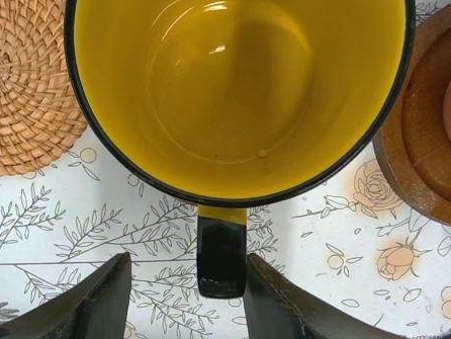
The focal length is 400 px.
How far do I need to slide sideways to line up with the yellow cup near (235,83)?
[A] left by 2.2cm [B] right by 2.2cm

B

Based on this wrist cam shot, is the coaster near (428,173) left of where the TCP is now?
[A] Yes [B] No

B

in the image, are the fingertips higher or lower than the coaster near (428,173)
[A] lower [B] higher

A

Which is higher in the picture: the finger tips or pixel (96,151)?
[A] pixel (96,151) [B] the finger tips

A

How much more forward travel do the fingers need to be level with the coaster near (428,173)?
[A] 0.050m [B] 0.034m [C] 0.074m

A

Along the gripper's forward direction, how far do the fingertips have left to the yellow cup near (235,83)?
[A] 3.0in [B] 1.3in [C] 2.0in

A

